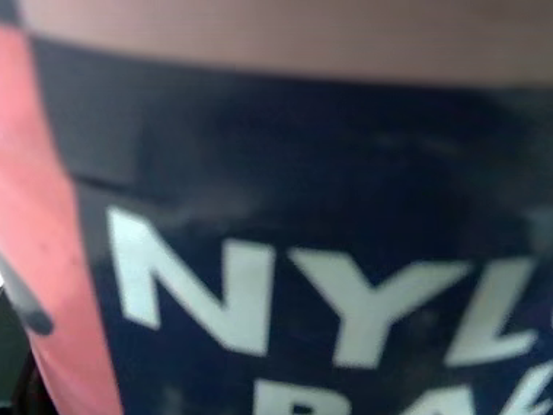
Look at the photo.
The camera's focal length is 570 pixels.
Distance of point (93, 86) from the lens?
3.9 cm.
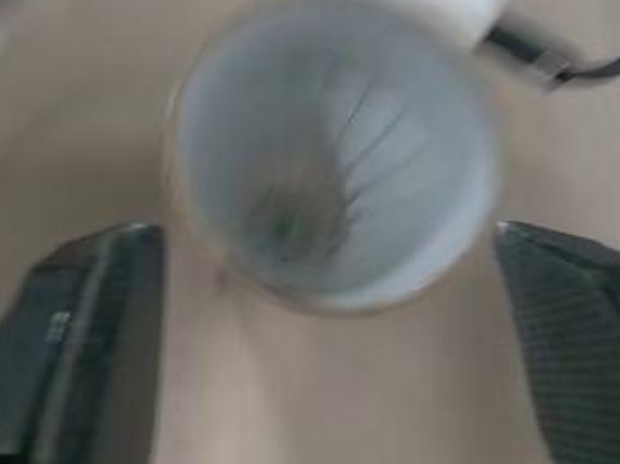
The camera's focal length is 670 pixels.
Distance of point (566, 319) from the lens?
8.4 cm.
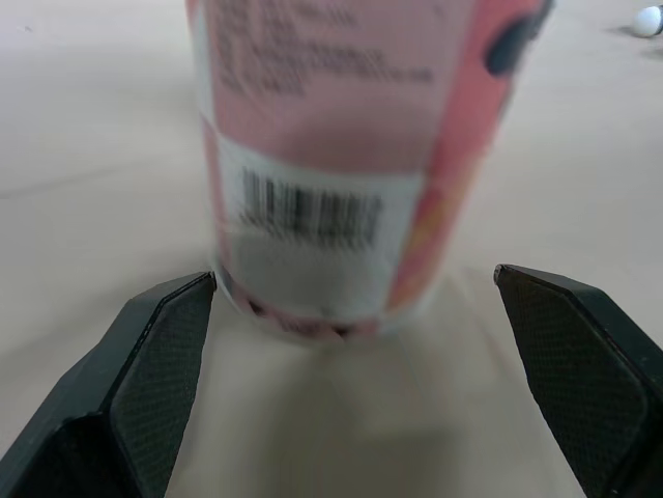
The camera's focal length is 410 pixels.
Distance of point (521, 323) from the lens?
9.0 cm.
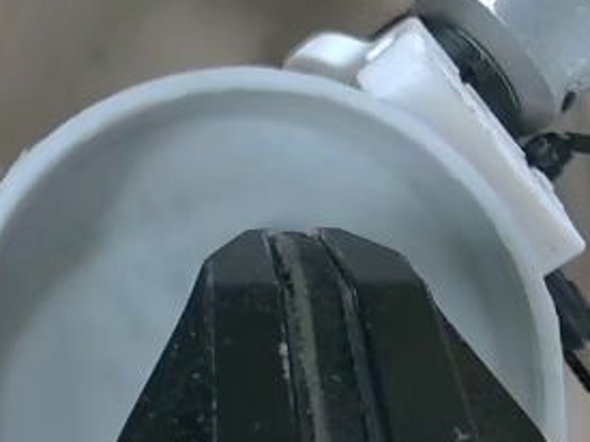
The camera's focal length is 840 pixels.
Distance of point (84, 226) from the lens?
9.6 cm.
